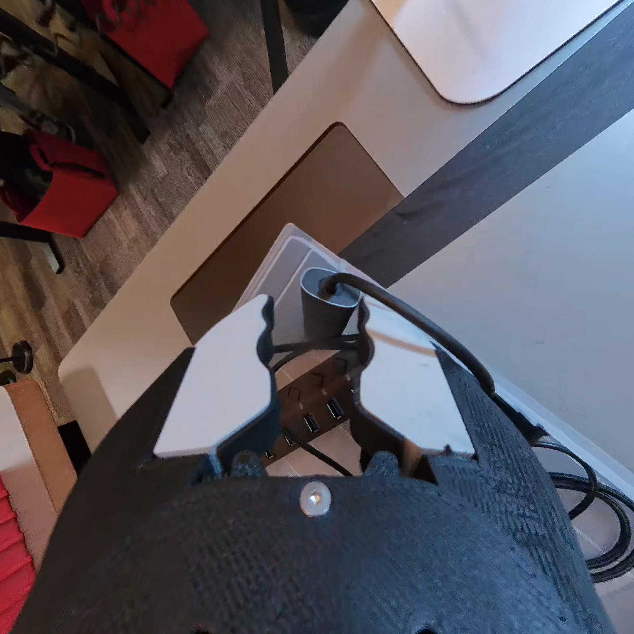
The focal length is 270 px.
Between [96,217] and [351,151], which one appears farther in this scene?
[96,217]

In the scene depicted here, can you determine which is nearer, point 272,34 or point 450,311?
point 450,311

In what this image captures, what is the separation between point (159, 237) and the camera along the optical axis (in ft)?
4.321

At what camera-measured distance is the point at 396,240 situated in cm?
20.7

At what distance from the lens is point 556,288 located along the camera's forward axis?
0.559 ft

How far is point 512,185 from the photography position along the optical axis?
0.176m

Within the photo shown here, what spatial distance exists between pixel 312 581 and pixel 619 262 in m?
0.227

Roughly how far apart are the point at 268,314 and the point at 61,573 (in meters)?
0.090

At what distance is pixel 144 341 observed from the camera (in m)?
0.329

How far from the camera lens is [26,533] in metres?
0.370

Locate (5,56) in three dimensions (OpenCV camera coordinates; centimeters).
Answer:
(-179.7, -150.3, 153.4)

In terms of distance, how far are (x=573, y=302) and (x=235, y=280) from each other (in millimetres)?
266

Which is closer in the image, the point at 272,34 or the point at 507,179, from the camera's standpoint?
the point at 507,179

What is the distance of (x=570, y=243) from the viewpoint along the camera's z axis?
0.546ft

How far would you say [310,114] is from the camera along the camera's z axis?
0.227 meters

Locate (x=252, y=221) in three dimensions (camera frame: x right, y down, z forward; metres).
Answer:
(-0.063, -0.092, 0.257)

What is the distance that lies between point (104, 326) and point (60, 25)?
2319 mm

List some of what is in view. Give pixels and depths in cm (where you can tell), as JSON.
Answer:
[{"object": "long black hub", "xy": [319, 408], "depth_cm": 20.2}, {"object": "clear plastic bin", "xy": [295, 236]}, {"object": "black cable", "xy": [429, 329]}, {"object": "grey hub", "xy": [324, 312], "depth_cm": 13.0}]
